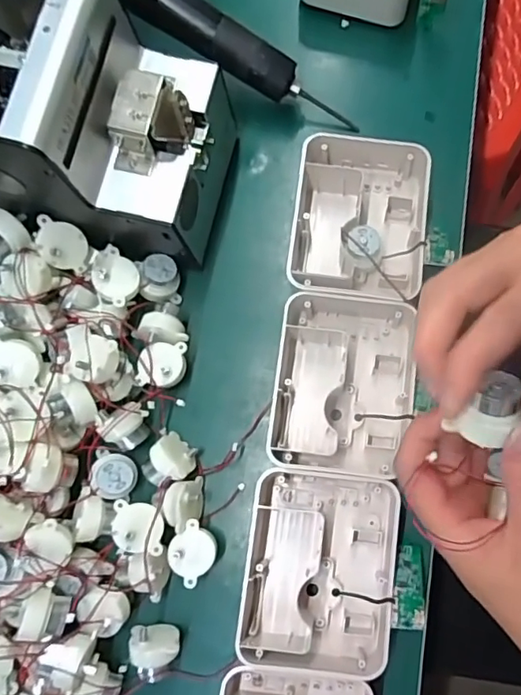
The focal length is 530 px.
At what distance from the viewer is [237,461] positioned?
0.412 meters

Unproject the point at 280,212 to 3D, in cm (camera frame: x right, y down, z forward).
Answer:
(2.2, -10.9, 45.1)

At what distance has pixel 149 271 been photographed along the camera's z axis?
0.423m

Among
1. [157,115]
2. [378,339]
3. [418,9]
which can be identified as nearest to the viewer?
[157,115]

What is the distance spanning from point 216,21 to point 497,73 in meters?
0.494

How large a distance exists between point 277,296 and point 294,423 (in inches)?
4.11

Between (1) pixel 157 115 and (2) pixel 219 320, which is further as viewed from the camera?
(2) pixel 219 320

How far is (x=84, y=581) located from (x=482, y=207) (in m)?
0.688

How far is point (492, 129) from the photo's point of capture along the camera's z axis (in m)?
0.706

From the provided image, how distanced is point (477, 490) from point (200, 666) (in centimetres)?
23.8

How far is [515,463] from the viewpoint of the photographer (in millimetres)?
222

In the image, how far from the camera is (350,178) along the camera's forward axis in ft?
1.417

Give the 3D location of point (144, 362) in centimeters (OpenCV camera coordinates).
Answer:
(-7.8, 1.3, 40.6)

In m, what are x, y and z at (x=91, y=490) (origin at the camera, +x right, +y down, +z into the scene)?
(-0.113, 0.102, 0.392)

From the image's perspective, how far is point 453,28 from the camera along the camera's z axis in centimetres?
46.7

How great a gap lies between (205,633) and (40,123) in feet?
1.124

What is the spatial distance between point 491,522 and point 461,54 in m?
0.413

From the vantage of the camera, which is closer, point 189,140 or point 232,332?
point 189,140

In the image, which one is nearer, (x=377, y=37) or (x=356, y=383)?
(x=356, y=383)

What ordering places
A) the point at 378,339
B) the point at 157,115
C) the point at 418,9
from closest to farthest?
1. the point at 157,115
2. the point at 378,339
3. the point at 418,9

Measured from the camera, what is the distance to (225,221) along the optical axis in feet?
1.495

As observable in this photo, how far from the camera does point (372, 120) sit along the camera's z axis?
1.511 ft

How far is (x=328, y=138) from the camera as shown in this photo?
1.369ft
